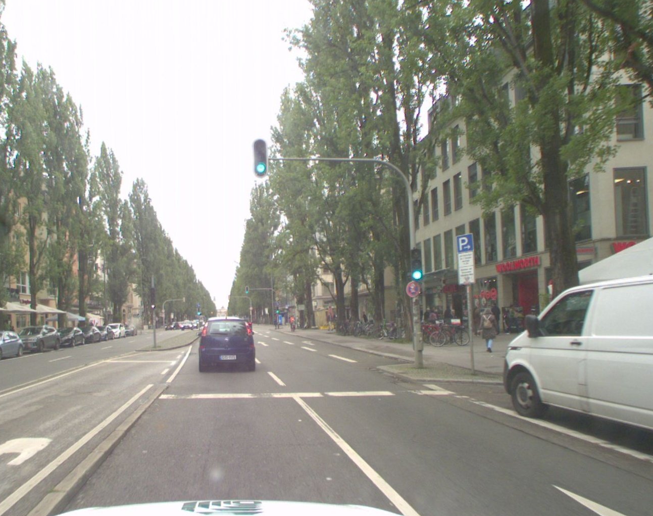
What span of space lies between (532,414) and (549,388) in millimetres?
632

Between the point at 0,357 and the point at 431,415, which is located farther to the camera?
the point at 0,357

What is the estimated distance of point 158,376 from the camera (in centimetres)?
1256

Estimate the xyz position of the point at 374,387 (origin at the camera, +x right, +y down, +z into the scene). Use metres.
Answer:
(0.92, 2.74, 10.69)

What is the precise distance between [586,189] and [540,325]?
78.5 ft

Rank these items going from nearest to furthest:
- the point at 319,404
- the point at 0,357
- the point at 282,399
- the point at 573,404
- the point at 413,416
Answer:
the point at 573,404 → the point at 413,416 → the point at 319,404 → the point at 282,399 → the point at 0,357

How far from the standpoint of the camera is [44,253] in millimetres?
43699

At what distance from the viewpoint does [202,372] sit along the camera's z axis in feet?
43.8

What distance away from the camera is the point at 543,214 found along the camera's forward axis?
53.9ft

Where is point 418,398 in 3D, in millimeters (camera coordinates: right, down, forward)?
(1577, 2537, 9293)

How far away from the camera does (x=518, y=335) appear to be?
8282 mm

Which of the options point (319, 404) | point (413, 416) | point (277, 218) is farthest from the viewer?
point (277, 218)

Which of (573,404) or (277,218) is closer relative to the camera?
(573,404)

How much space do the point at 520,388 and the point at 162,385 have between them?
7.13 meters

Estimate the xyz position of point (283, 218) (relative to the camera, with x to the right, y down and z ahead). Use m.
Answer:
(-6.49, -5.30, 68.43)

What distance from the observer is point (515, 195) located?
50.8 feet

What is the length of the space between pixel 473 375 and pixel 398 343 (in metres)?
13.0

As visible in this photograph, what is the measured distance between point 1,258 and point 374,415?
109 feet

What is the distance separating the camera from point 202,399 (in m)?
8.85

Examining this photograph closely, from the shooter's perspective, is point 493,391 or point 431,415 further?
point 493,391

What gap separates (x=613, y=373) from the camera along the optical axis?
20.8 ft

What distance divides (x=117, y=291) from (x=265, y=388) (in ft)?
214

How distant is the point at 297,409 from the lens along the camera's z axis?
7.90m
